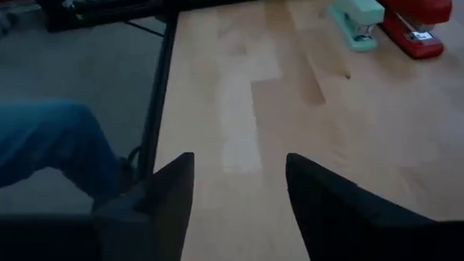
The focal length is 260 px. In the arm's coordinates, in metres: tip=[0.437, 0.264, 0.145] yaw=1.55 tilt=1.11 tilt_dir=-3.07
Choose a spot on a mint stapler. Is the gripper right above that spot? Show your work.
Mint stapler: pixel (357, 14)
Spot straight below the gripper: (260, 257)
Error right in the image ≈ 0.163 m
Error up in the image ≈ 0.271 m
Image right, in the arm's axes = (cos(yaw), sin(yaw)) = (cos(1.55), sin(1.55)) = (0.021, 1.000)
Image up, in the arm's axes = (-sin(yaw), cos(yaw)) = (-1.000, 0.021)
Move = error right · image right + error up · image up = 0.163 · (0.021, 1.000) + 0.271 · (-1.000, 0.021) = (-0.268, 0.169) m
Target = tip + move = (0.437, 0.264) + (-0.268, 0.169) = (0.169, 0.433) m
Length of the move = √((-0.268)² + 0.169²) = 0.317 m
Lined up (within 0.02 m)? 0.317 ≥ 0.02, so no
